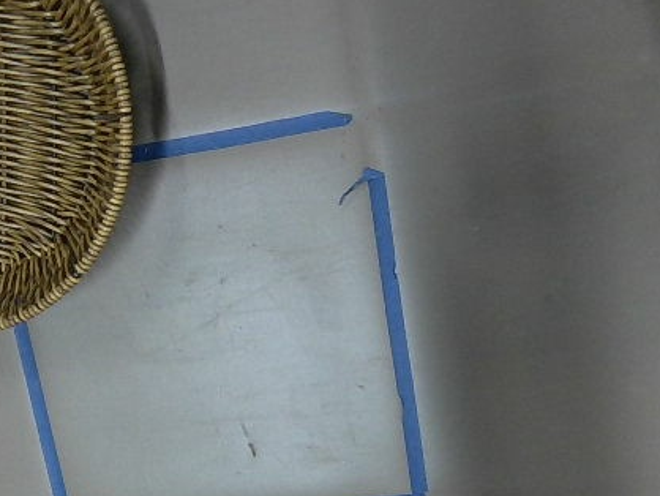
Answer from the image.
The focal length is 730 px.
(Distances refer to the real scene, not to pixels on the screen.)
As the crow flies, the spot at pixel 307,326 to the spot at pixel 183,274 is 8 cm.
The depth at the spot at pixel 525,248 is 42 cm.
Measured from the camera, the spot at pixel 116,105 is 40 cm away.
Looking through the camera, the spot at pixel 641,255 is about 41 cm away.
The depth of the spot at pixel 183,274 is 44 cm.
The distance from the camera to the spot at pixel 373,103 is 42 cm.
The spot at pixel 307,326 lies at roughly 44 cm from the camera.
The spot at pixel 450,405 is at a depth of 44 cm.
